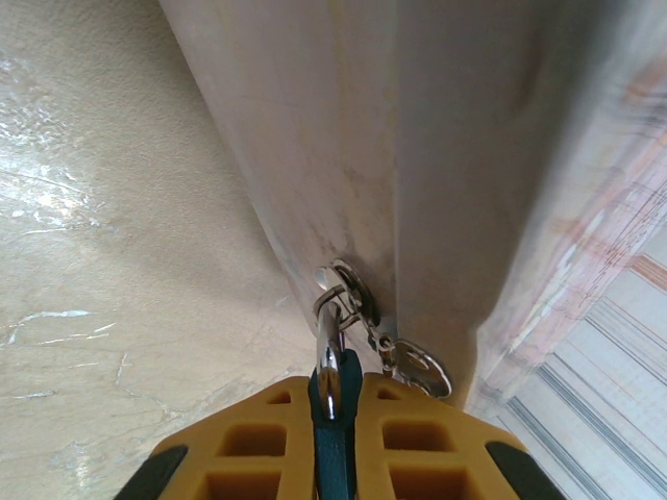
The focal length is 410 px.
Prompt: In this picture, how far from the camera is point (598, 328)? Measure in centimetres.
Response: 63.5 cm or so.

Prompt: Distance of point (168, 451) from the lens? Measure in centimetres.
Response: I'd say 6.2 cm.

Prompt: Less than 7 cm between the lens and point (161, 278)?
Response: nope

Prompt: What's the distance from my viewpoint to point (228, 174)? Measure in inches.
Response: Approximately 5.8 in.

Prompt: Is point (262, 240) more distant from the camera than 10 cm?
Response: yep

